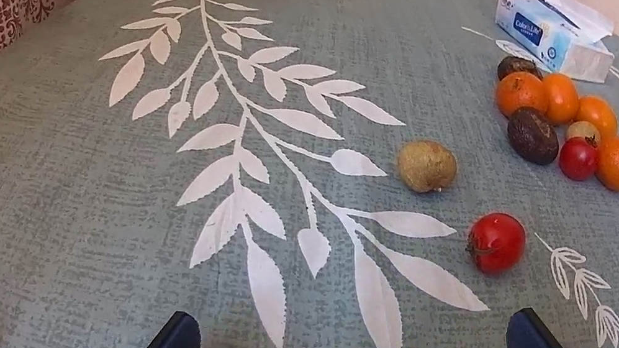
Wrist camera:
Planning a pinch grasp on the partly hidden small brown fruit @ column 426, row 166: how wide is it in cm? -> 3
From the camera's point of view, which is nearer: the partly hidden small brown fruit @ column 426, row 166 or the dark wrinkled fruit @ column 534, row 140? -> partly hidden small brown fruit
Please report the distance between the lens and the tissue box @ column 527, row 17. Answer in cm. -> 35
